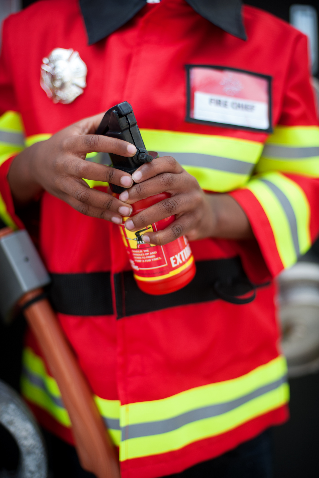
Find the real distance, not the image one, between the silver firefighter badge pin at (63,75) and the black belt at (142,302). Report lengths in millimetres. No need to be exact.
276 mm.
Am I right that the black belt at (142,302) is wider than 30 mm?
Yes.
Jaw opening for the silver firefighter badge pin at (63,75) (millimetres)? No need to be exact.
52 mm.
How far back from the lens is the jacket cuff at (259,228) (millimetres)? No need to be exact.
520 mm.
